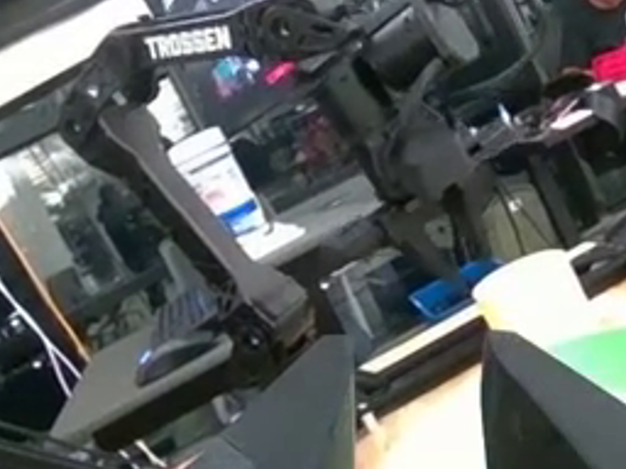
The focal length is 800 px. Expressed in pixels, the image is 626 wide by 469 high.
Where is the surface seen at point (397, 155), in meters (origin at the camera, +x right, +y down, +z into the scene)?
(0.067, -0.063, 0.620)

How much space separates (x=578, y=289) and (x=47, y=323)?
3227 mm

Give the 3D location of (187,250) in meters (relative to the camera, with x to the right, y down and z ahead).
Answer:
(-0.123, 0.016, 0.784)

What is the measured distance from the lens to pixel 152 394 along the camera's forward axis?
1142 mm

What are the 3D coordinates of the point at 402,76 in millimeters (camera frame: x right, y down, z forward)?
(70, -123, 614)

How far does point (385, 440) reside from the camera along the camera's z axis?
2.415ft

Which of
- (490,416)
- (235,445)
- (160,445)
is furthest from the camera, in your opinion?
(160,445)

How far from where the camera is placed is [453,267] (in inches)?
26.24

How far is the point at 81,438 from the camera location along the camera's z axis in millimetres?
1103

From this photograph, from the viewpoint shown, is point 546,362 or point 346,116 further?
point 346,116

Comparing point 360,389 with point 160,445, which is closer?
point 360,389

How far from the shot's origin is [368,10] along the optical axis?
24.76 inches

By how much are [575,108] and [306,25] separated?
242.0 cm

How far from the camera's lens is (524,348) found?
0.318 feet

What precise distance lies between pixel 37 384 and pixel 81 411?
2.55 metres

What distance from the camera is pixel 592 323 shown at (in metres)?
0.72

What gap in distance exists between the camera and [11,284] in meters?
3.55

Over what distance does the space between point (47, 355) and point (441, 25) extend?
3.29 meters

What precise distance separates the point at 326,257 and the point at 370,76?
0.60m

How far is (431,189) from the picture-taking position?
0.61m

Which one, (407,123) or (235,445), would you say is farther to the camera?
(407,123)

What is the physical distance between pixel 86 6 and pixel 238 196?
94.89 inches

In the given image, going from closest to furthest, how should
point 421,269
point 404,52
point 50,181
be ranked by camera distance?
point 404,52 < point 421,269 < point 50,181
